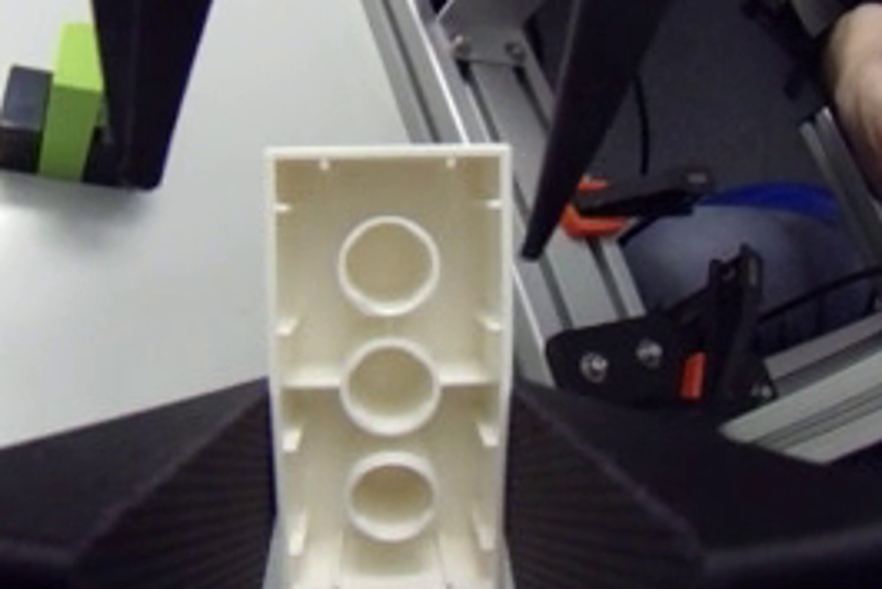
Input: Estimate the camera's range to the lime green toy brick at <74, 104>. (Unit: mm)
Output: 258 mm
